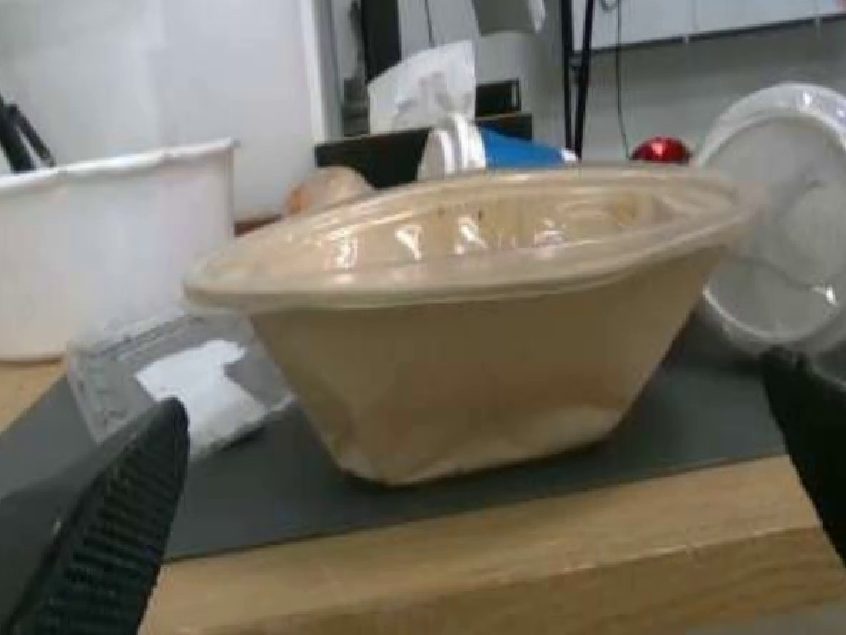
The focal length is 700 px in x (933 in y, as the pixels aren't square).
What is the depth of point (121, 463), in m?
0.095
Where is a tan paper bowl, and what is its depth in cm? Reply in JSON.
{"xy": [467, 323], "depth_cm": 19.2}
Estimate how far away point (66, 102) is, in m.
0.746
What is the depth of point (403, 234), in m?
0.293
